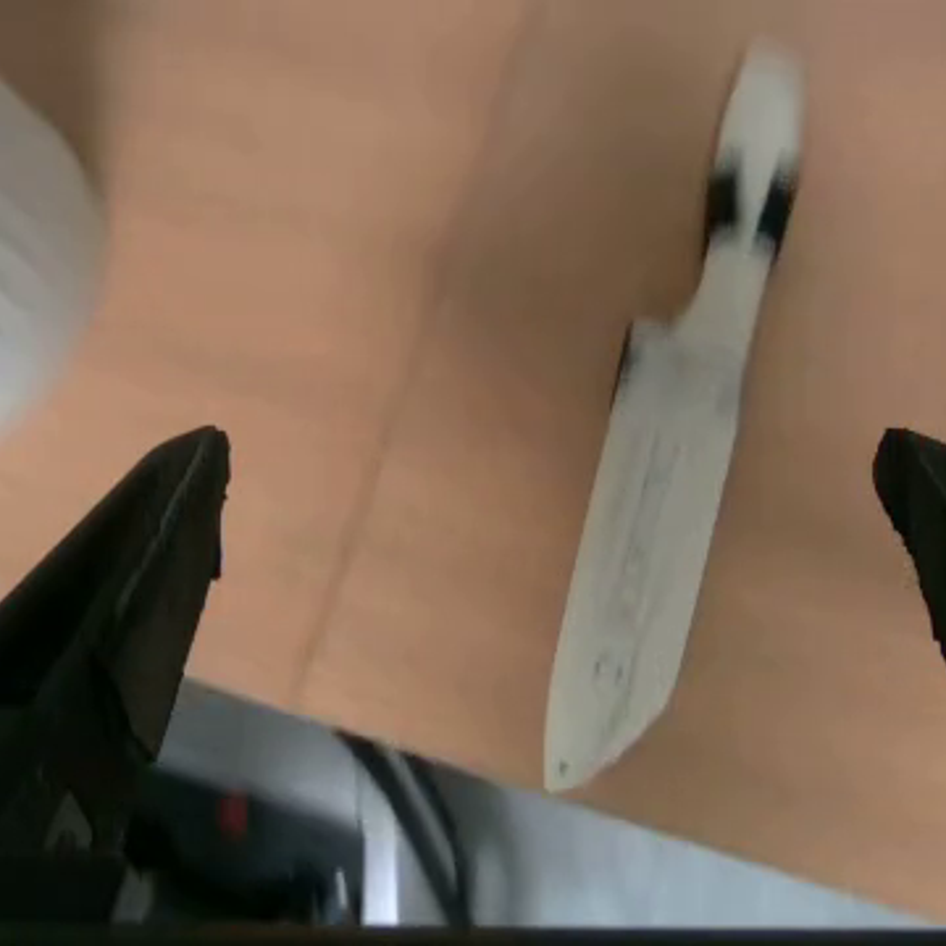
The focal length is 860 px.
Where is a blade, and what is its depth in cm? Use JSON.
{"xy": [671, 434], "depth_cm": 29.8}
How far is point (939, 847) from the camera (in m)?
0.28
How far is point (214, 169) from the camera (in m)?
0.35
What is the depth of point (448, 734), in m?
0.29
